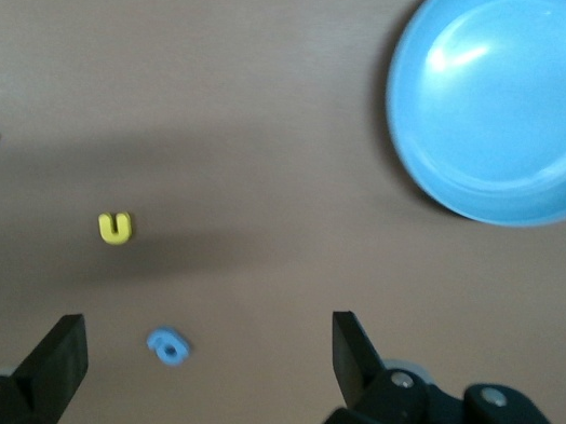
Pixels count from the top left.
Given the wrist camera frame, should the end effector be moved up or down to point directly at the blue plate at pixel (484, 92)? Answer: up
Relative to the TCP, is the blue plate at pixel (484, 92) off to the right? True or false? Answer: true
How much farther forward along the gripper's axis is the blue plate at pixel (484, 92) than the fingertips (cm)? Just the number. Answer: 16.4
